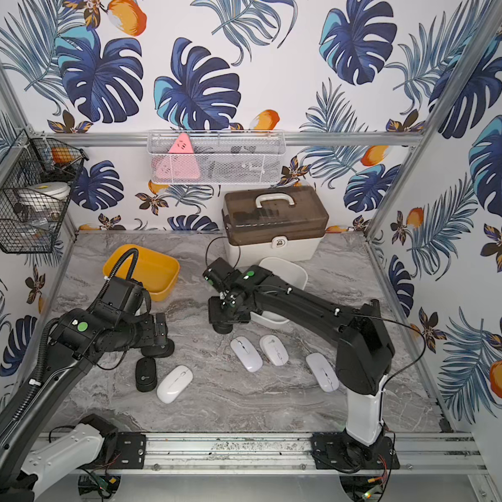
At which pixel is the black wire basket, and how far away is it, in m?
(24, 200), 0.818 m
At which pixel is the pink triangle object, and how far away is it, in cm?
(180, 163), 88.7 cm
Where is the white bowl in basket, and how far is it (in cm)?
(44, 194), 80.8 cm
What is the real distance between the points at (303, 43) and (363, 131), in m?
0.328
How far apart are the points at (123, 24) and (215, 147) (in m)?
0.374
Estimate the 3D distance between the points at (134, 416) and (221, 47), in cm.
96.4
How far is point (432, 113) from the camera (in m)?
0.894
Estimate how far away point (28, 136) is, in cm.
92.4
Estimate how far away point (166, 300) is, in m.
1.039
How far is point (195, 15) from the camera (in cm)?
72.1
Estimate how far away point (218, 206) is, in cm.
115.0
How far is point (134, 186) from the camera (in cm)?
111.7
